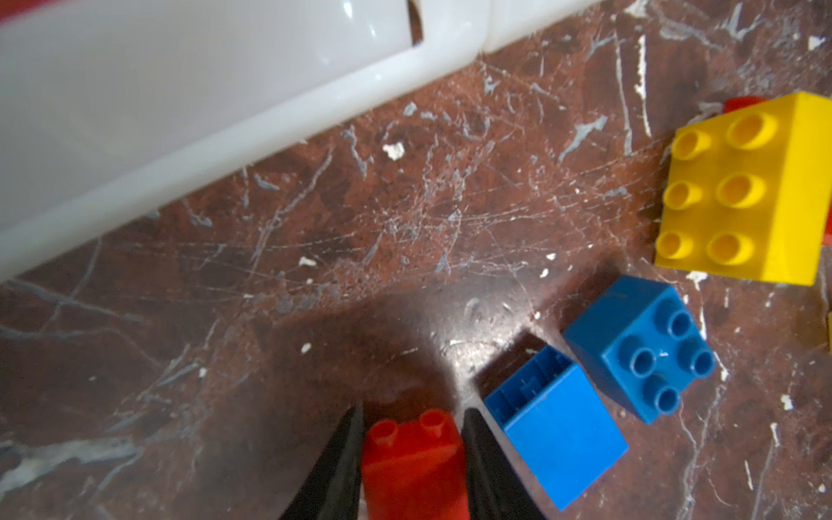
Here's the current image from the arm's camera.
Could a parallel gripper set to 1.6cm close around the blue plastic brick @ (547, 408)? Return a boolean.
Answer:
false
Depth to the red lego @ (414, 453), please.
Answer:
8.2cm
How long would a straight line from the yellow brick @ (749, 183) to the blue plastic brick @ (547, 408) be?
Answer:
8.5cm
